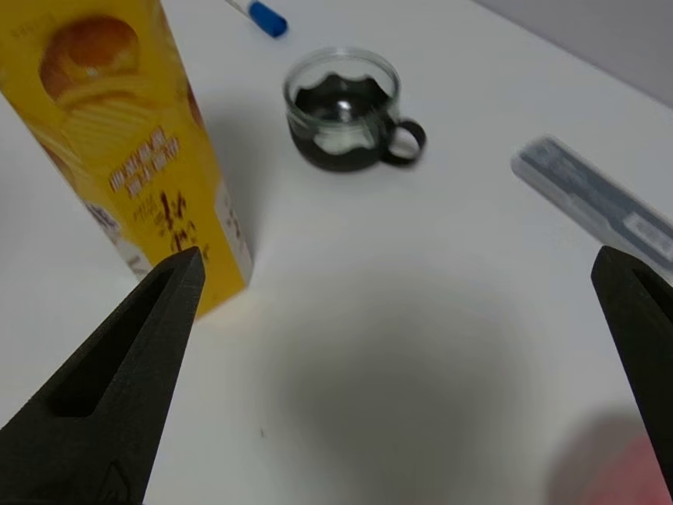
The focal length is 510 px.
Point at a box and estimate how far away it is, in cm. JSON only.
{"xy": [79, 59], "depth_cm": 15.8}
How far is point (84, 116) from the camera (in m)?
0.171
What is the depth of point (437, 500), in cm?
24.9
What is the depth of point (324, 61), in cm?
35.2
